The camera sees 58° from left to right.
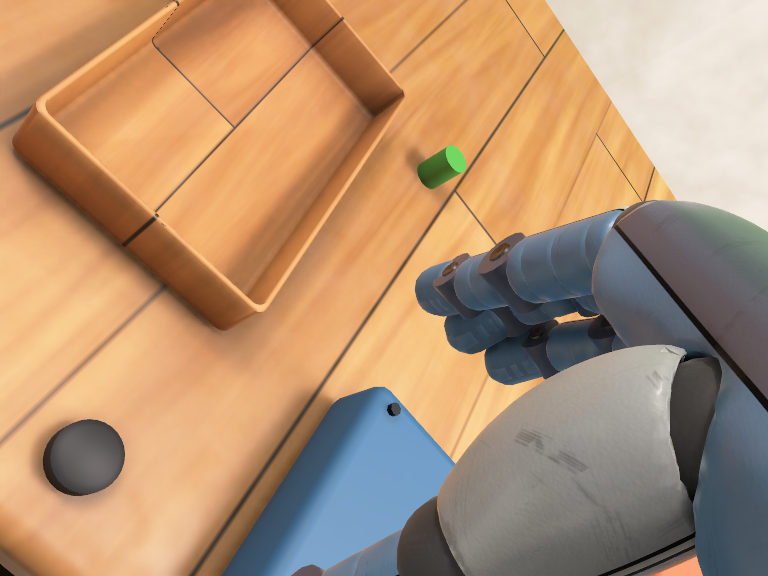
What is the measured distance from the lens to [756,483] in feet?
0.204

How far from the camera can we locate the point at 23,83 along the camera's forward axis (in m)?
0.390

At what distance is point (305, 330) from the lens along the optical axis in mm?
470

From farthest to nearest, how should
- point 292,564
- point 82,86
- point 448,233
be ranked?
point 448,233 > point 82,86 > point 292,564

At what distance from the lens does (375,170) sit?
0.575m

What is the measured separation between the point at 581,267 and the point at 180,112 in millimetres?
384

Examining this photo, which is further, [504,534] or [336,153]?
[336,153]

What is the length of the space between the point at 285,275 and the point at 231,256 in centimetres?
5.0

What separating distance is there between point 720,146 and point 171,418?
1881 mm

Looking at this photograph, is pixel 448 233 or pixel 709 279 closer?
pixel 709 279

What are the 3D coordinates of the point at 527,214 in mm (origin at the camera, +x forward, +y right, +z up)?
(719, 150, 77)

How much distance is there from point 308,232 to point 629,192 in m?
0.607

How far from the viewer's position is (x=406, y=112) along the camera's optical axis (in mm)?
631

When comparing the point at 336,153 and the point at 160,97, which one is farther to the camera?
the point at 336,153

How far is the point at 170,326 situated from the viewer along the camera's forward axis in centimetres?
40.3

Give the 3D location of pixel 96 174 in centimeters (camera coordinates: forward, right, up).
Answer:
(36.0, -15.0, 5.9)

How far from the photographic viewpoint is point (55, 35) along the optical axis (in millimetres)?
413

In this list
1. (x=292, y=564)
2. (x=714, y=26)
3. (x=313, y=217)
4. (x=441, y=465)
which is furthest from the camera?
(x=714, y=26)

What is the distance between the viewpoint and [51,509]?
0.331m

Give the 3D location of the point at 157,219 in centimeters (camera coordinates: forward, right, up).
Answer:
(36.9, -12.1, 3.7)

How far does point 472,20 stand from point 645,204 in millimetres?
720

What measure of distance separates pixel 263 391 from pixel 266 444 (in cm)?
3.3

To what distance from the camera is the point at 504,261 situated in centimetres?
14.7
